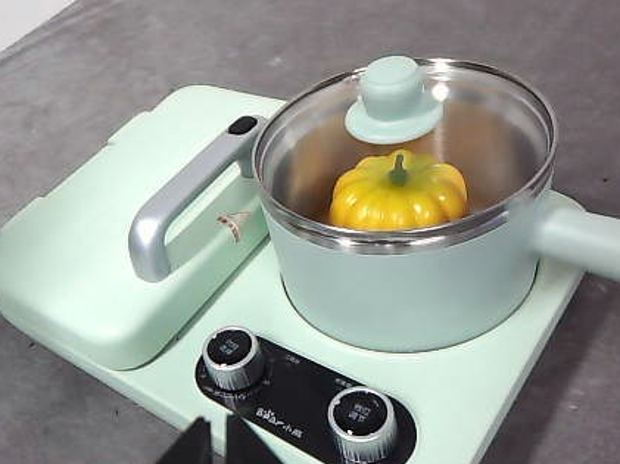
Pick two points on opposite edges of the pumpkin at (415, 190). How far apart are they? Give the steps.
True size ≈ 7.7 cm
Edge pixels: (333, 190), (467, 190)
Apparent size = 467 - 333 = 134 px
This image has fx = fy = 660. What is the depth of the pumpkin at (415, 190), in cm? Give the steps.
Distance from the camera = focal length * true size / apparent size = 660 * 7.7 / 134 = 37.9 cm
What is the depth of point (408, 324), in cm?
35.7
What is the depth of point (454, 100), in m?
0.39
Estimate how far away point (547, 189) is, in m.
0.33
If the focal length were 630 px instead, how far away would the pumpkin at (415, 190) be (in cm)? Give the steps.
Distance from the camera = focal length * true size / apparent size = 630 * 7.7 / 134 = 36.2 cm
